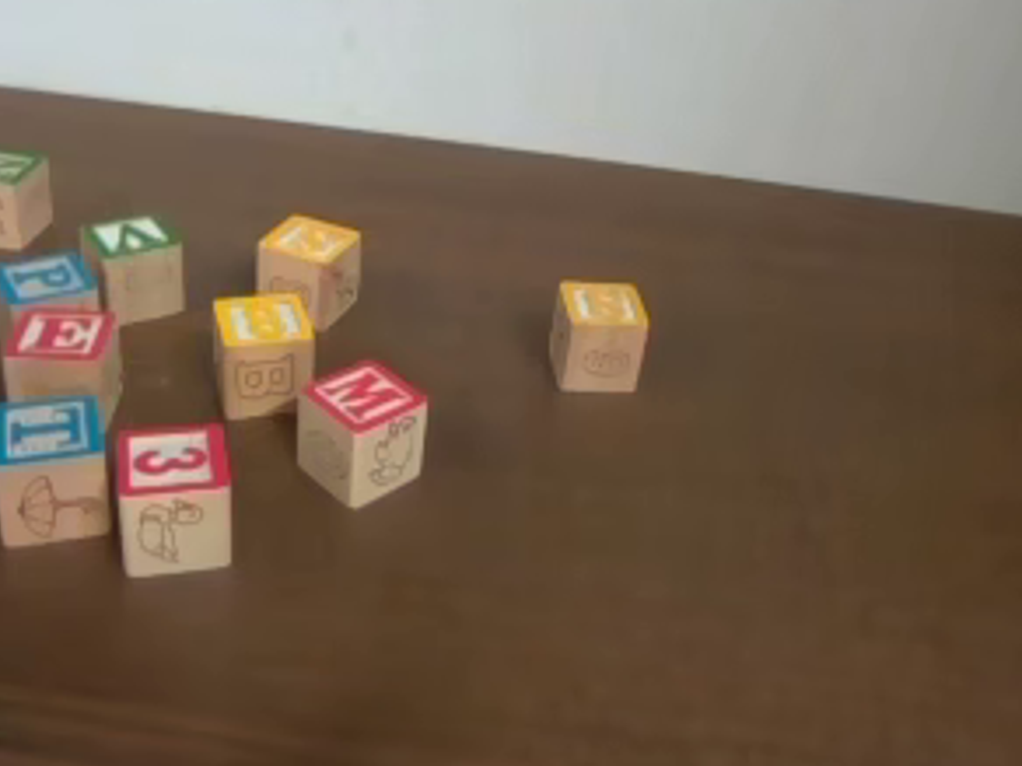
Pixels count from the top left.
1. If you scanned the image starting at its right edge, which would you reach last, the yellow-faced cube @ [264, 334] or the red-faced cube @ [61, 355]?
the red-faced cube
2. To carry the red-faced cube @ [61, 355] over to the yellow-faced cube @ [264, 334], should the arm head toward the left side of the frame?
no
